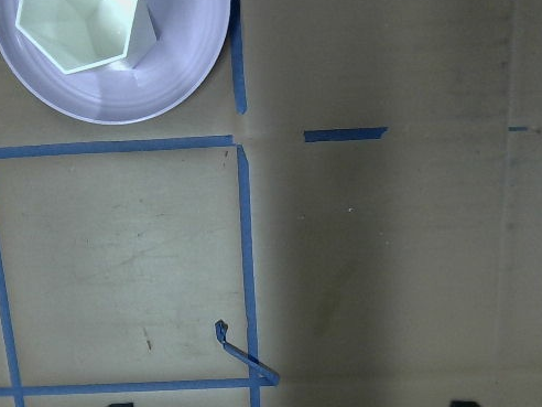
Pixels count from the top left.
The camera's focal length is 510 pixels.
The point at [199, 134] sits 18.2 in from the camera.
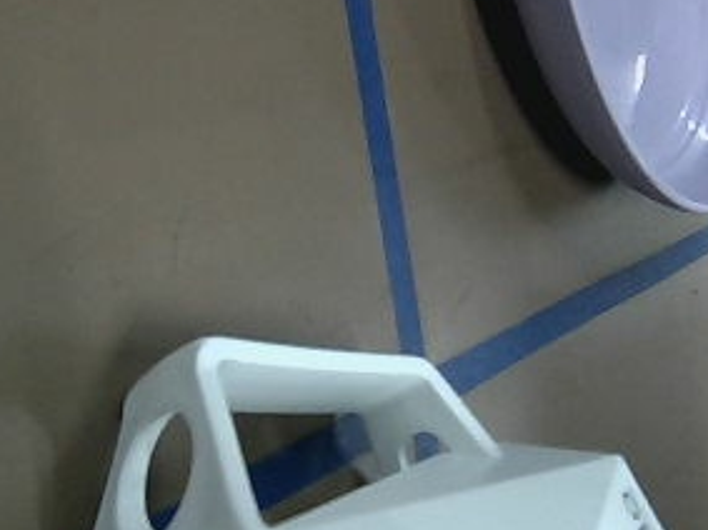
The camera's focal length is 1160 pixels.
The point at [161, 98] sits 7.8 in from the camera.
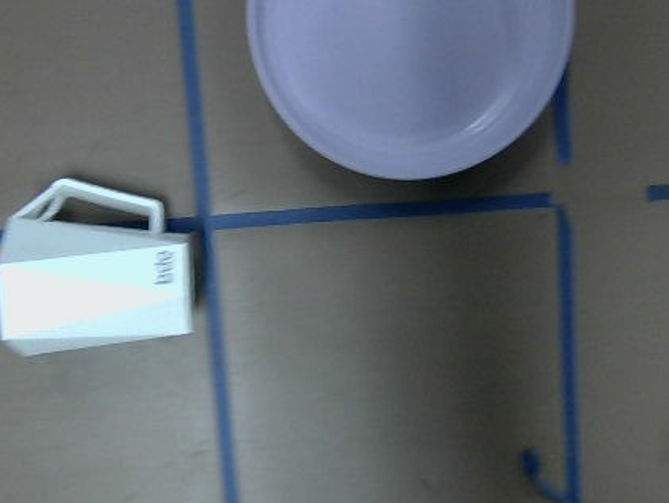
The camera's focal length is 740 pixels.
The point at [216, 455] sits 20.1 in from the camera.
